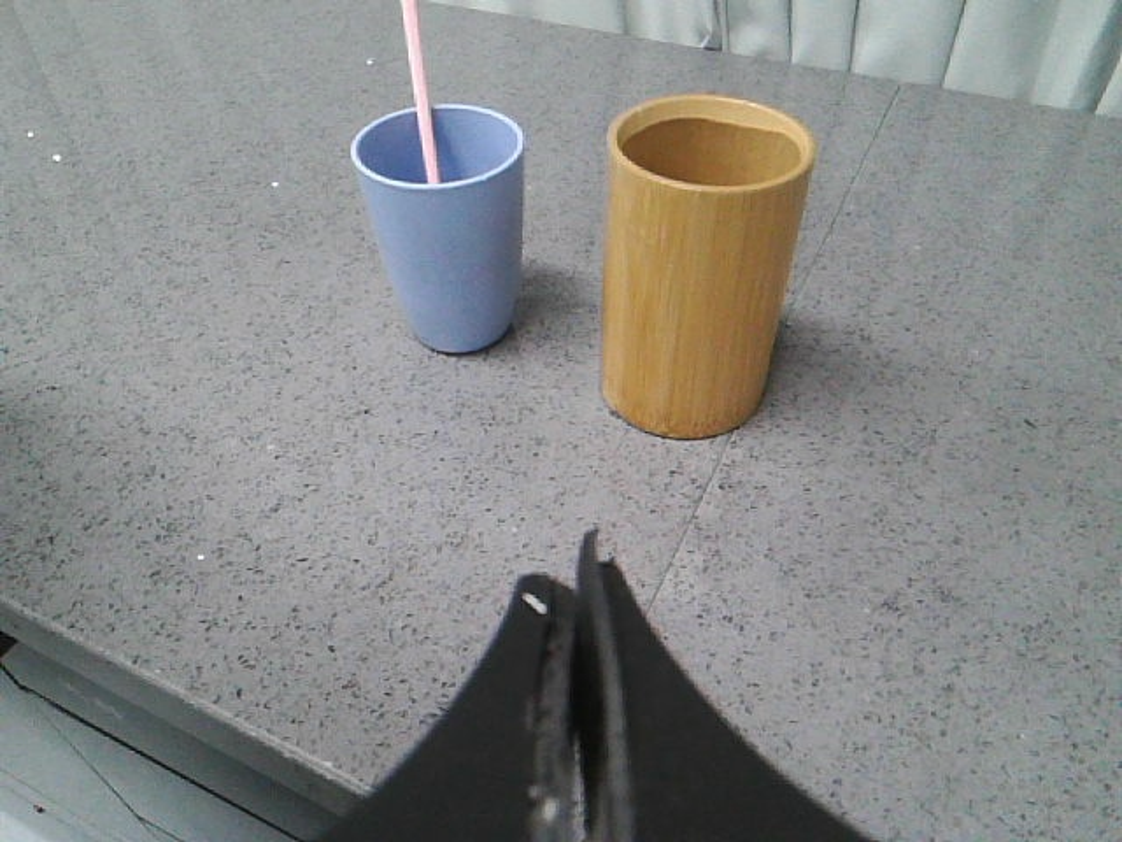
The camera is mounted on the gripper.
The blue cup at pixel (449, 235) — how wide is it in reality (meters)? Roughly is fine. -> 0.07 m
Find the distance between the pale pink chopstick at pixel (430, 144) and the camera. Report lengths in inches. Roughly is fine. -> 16 in
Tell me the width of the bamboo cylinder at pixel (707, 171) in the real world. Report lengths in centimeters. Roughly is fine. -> 8 cm
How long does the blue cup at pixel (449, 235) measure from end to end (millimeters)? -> 118 mm
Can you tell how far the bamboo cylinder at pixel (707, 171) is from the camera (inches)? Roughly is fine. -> 15 in
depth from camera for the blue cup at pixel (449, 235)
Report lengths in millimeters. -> 383 mm
